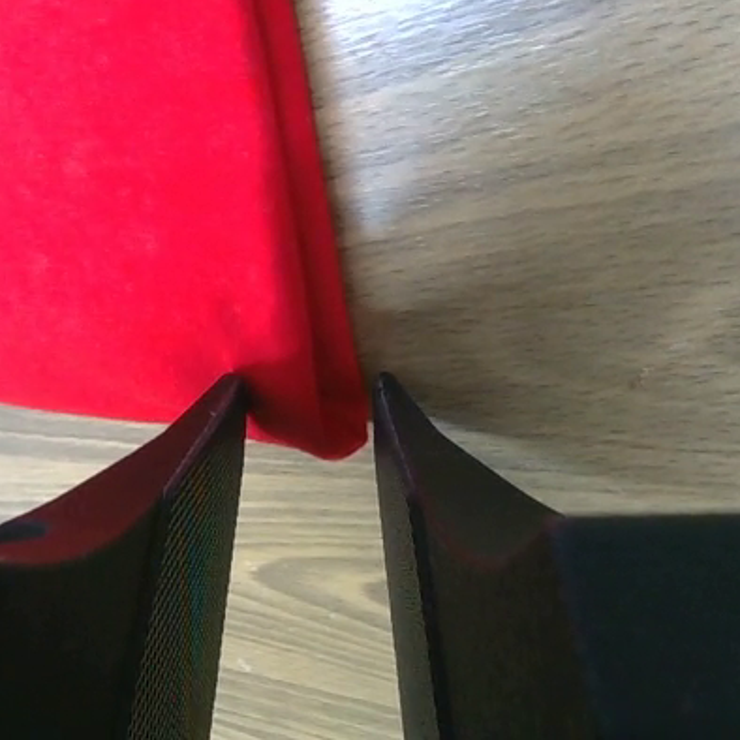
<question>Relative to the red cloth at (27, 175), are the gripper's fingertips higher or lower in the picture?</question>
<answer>Lower</answer>
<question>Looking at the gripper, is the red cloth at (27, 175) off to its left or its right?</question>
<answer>Left</answer>
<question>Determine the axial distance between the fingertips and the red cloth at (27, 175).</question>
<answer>3.7 cm</answer>
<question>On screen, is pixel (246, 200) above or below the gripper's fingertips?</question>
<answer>Above</answer>
